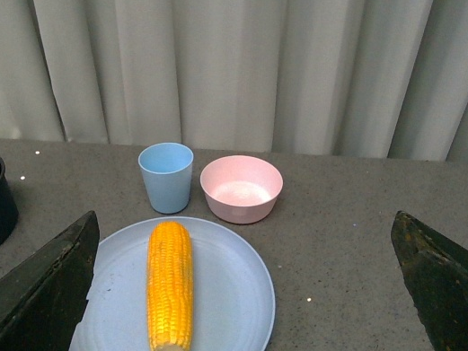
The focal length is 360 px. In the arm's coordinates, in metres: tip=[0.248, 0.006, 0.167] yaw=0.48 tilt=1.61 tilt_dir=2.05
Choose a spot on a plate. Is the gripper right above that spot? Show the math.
Plate: at (231, 297)
Where the gripper would land: below the image
Offset right in the image ≈ 0.010 m
Offset up in the image ≈ 0.193 m
Image right, in the arm's axes = (cos(yaw), sin(yaw)) = (cos(0.48), sin(0.48)) = (0.887, 0.462)
Image up, in the arm's axes = (-sin(yaw), cos(yaw)) = (-0.462, 0.887)
Move = offset right × image right + offset up × image up = 0.010 × (0.887, 0.462) + 0.193 × (-0.462, 0.887) = (-0.080, 0.176) m
Goal = tip + move = (0.248, 0.006) + (-0.080, 0.176) = (0.168, 0.182) m
Length of the move = √((-0.080)² + 0.176²) = 0.193 m
Lined up (within 0.02 m)? 0.193 ≥ 0.02, so no
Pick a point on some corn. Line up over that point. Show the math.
Corn: at (170, 284)
Where the gripper would land: below the image
Offset right in the image ≈ -0.053 m
Offset up in the image ≈ 0.177 m
Image right, in the arm's axes = (cos(yaw), sin(yaw)) = (cos(0.48), sin(0.48)) = (0.887, 0.462)
Image up, in the arm's axes = (-sin(yaw), cos(yaw)) = (-0.462, 0.887)
Move = offset right × image right + offset up × image up = -0.053 × (0.887, 0.462) + 0.177 × (-0.462, 0.887) = (-0.129, 0.133) m
Goal = tip + move = (0.248, 0.006) + (-0.129, 0.133) = (0.119, 0.139) m
Length of the move = √((-0.129)² + 0.133²) = 0.185 m
Lined up before the move (within 0.02 m)? 0.185 ≥ 0.02, so no
